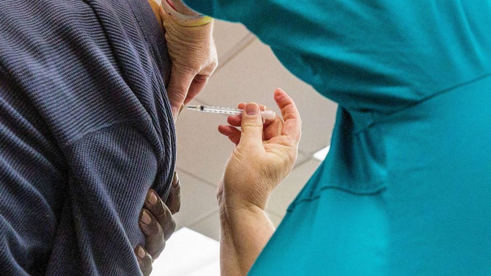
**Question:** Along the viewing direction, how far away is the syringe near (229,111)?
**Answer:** 34.5 in.

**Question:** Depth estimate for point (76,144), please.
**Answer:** 24.8 in.

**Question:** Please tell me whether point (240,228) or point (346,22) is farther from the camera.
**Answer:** Point (240,228).

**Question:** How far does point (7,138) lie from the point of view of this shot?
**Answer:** 23.8 in.

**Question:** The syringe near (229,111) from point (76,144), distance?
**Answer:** 11.0 in.

